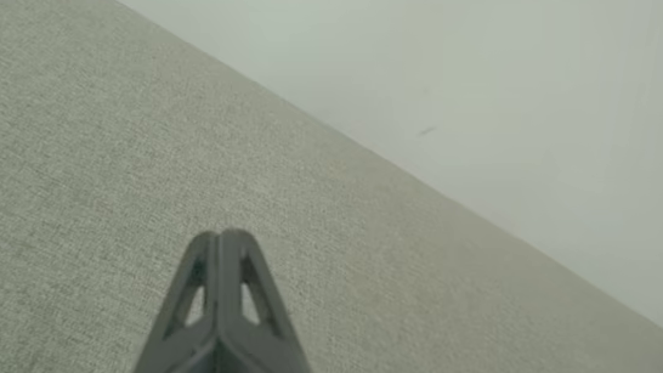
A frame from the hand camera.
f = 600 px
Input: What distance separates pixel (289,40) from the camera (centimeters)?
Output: It's roughly 61.6 centimeters from the lens.
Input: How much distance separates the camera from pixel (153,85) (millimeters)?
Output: About 334 millimeters.
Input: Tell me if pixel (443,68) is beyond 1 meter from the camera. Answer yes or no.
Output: No.
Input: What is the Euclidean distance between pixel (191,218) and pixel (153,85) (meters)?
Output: It comes to 0.112 meters.
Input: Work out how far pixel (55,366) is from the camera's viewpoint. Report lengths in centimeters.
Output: Pixel (55,366) sits about 17.0 centimeters away.
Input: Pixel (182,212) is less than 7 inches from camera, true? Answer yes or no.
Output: No.
